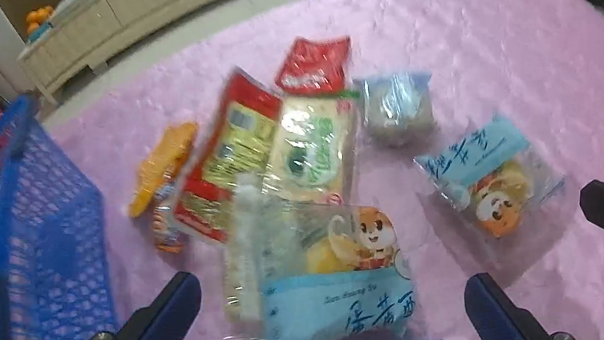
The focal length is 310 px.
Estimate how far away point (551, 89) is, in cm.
24.2
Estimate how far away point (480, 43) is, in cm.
28.1
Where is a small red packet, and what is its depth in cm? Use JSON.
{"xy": [312, 64], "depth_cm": 27.7}
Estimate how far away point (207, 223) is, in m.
0.191
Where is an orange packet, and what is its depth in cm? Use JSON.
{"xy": [163, 166], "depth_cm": 22.1}
